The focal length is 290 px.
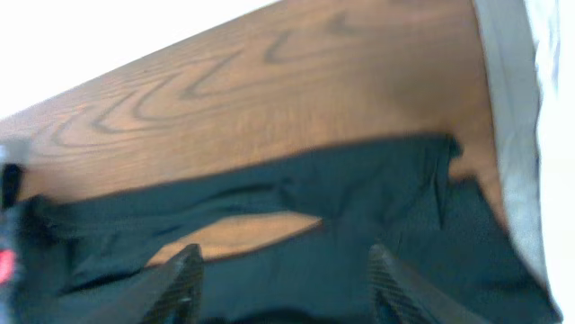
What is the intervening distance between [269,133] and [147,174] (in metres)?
0.199

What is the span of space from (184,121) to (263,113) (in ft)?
0.421

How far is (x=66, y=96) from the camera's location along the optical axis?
56.0cm

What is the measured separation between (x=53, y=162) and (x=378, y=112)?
0.567 m

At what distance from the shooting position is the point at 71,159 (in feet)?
1.657

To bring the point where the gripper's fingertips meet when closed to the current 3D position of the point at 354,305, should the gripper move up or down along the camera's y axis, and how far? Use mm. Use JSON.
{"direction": "down", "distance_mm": 102}

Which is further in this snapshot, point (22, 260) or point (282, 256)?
point (22, 260)

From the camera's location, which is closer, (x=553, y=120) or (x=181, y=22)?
(x=553, y=120)

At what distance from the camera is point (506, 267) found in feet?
0.776

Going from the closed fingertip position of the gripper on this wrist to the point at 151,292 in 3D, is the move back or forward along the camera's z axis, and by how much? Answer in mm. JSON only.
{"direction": "back", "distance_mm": 32}

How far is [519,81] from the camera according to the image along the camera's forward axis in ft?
0.849

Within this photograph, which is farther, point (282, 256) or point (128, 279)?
point (128, 279)

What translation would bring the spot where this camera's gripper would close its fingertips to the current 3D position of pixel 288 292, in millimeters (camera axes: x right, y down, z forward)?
(4, 102, 207)

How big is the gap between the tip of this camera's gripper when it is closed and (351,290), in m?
0.215

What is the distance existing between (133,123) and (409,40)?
0.411 metres

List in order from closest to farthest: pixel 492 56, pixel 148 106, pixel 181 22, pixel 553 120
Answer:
pixel 553 120, pixel 492 56, pixel 181 22, pixel 148 106

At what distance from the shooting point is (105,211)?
0.439 metres

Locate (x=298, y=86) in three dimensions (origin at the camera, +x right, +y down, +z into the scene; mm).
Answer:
(17, -90, 357)

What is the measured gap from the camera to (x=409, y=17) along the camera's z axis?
322mm

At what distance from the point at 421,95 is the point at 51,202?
594 millimetres

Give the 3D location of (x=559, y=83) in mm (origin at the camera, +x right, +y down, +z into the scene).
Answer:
(229, -65, 241)

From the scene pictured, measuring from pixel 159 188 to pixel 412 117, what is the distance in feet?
1.101

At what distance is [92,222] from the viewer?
44.4 centimetres

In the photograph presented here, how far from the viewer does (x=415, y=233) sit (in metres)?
0.269

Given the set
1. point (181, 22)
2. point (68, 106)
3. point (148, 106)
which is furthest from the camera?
point (68, 106)

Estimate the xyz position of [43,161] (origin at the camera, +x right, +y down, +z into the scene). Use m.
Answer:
(-0.450, 0.002, 0.538)

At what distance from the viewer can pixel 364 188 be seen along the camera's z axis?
29.7 cm
